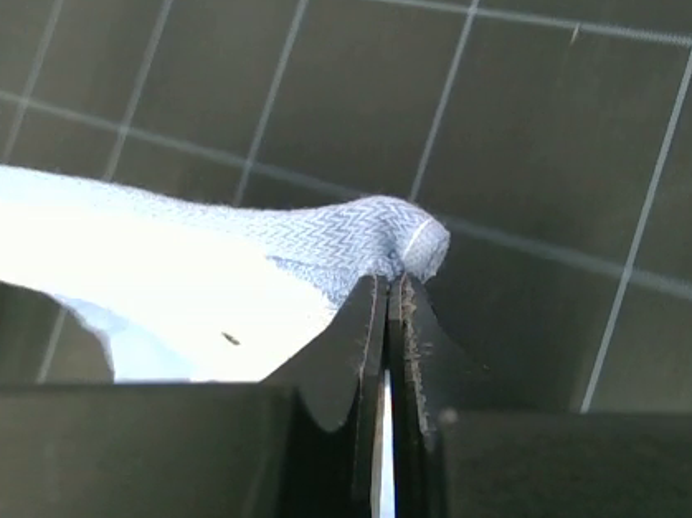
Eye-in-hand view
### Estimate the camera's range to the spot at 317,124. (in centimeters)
35.5 cm

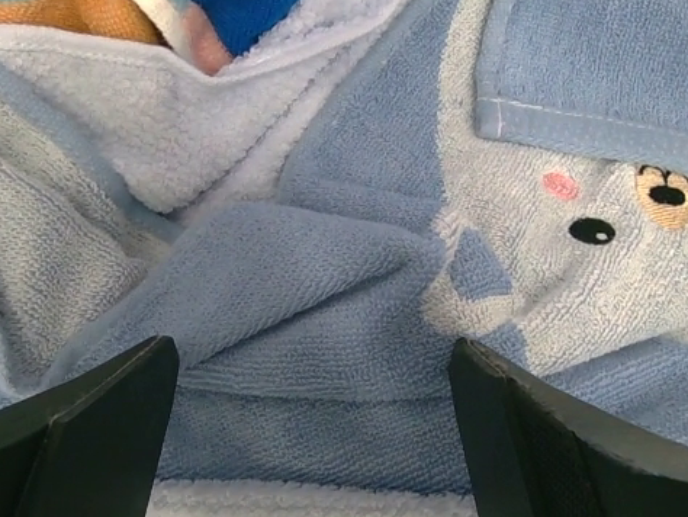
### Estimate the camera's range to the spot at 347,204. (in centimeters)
16.5 cm

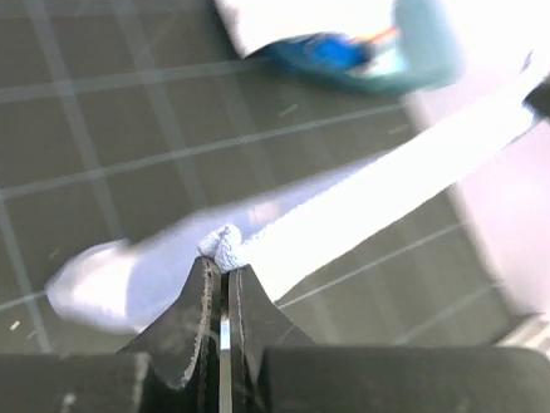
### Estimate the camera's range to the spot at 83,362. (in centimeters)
3.3 cm

